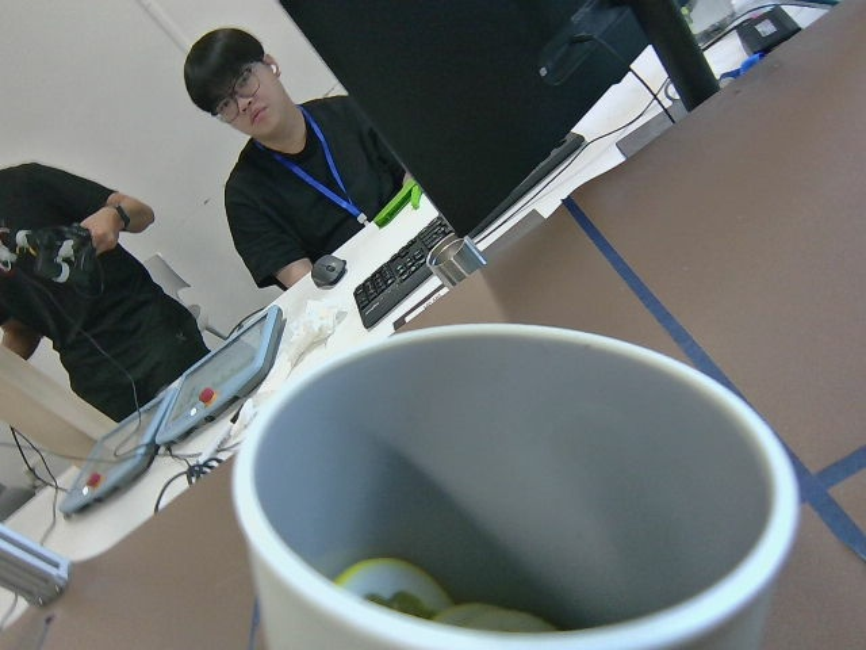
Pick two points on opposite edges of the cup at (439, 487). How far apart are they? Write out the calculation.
Real size ≈ 9.3 cm
Edges: (233, 487), (796, 487)
Size in the image = 796 - 233 = 563 px
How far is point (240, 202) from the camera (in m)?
1.503
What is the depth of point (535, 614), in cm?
15.5
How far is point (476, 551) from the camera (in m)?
0.153
